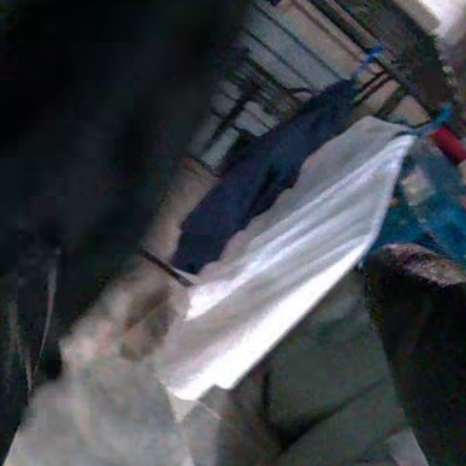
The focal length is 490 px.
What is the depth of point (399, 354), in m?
0.088
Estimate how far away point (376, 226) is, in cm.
74.6
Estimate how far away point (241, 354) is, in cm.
82.6
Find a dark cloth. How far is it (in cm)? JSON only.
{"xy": [266, 169], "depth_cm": 78.4}
